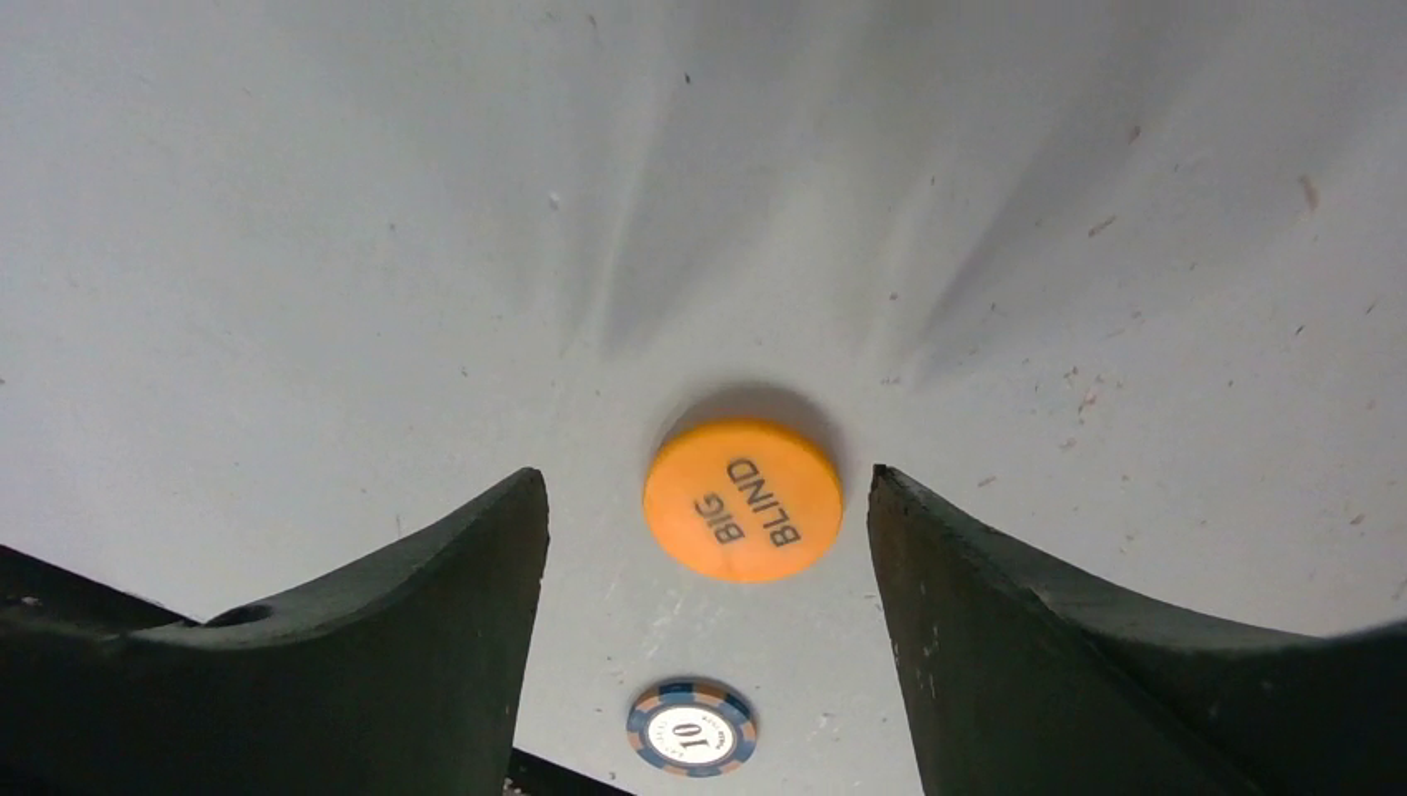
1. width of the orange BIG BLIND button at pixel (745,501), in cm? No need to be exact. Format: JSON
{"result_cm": 5}
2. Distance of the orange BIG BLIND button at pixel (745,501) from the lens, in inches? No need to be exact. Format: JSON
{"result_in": 7}
